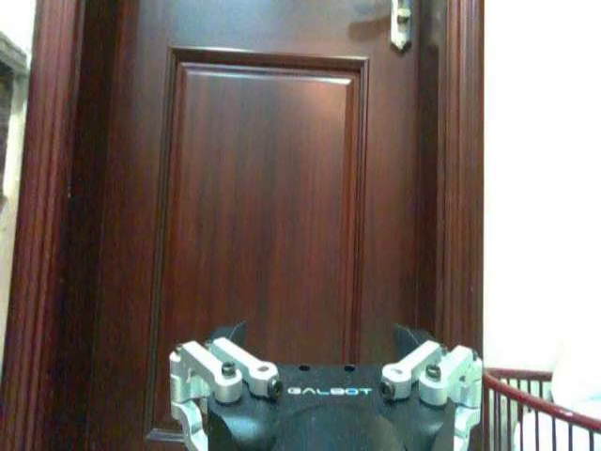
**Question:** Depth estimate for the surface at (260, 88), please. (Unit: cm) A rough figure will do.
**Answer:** 68 cm

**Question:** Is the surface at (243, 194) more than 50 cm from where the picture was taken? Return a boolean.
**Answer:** True

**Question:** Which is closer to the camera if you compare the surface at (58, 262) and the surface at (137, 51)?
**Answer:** The surface at (58, 262)

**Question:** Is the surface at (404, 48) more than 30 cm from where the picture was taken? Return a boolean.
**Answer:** True

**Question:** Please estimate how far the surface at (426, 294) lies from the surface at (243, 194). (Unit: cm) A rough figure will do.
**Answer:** 41 cm

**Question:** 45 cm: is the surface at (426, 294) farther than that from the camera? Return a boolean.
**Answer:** True

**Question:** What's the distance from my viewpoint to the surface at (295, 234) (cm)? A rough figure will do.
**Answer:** 67 cm

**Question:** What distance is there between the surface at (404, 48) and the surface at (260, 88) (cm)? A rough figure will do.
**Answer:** 33 cm

